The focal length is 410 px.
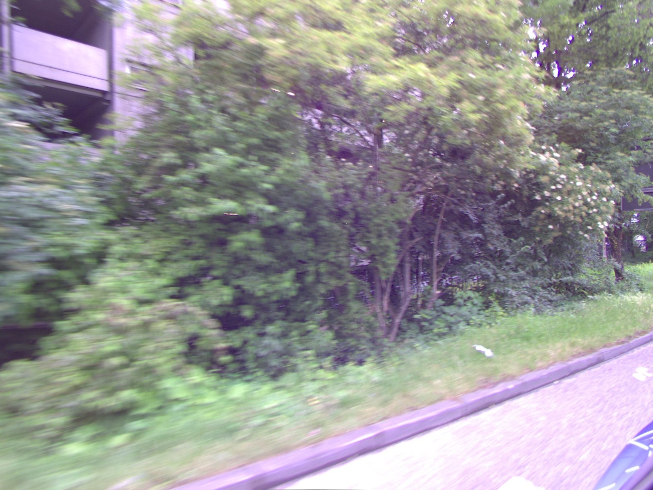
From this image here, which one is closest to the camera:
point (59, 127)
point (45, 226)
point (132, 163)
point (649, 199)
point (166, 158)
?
point (45, 226)

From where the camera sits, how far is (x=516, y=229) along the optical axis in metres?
9.68

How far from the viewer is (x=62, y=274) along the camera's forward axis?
13.7ft

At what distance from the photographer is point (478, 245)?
9.71 meters

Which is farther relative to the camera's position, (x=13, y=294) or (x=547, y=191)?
(x=547, y=191)

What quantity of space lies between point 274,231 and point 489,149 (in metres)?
4.05

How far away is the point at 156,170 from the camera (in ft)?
19.5

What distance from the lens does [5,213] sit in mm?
3726

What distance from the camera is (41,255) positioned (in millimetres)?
4101

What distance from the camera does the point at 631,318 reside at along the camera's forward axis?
22.6 feet

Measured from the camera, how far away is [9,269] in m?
3.54

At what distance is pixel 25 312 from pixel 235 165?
2.71m

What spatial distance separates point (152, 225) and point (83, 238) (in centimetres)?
129

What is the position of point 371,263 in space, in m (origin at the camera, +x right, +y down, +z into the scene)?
(0.77, 0.31, 7.02)

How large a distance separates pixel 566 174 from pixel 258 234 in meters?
6.57

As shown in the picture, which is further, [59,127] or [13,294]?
[59,127]

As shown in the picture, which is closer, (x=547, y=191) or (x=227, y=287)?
(x=227, y=287)

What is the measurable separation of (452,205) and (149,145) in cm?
585

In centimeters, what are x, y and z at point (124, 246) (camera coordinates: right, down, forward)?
(-239, 1, 473)

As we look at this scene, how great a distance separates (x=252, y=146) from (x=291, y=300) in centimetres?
252

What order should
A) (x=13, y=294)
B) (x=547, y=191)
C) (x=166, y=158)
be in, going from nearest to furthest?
1. (x=13, y=294)
2. (x=166, y=158)
3. (x=547, y=191)

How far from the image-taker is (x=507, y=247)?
864 cm

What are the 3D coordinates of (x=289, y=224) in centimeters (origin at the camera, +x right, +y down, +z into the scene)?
(-58, -30, 629)
